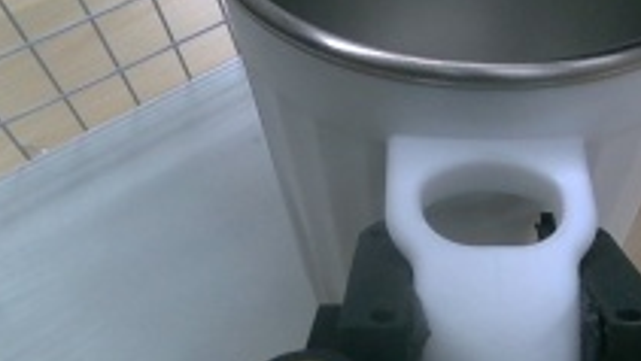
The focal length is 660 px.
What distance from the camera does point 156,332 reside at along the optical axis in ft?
0.741

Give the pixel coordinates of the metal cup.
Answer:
(478,31)

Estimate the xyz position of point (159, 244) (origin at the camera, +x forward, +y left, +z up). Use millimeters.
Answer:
(253, 58, -24)

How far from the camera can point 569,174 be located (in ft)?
0.270

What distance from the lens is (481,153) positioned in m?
0.086

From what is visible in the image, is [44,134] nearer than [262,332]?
No

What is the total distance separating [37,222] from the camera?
27.4 cm

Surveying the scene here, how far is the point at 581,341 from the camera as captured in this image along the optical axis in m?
0.072

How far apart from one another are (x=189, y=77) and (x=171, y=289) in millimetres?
117

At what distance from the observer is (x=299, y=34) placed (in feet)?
0.280

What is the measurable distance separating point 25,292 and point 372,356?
0.696 feet

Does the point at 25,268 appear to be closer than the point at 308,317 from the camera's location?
No

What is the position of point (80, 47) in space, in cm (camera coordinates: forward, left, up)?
(36.4, 12.1, 6.8)

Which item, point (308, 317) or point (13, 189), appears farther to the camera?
point (13, 189)

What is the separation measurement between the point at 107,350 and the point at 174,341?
0.075 feet

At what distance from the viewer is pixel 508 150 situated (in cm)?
8.5

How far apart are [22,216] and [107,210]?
3.6 cm

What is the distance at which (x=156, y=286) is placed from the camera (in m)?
0.239
